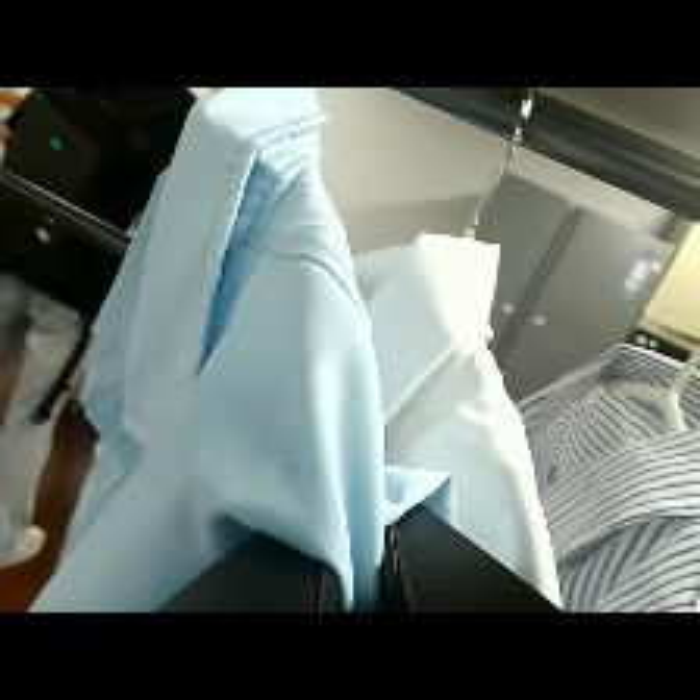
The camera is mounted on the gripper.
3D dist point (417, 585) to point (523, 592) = 0.7 in
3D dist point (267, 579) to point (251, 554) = 0.3 in
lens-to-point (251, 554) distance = 4.6 in
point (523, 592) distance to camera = 4.2 in
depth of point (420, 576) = 4.6 in
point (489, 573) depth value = 4.4 in
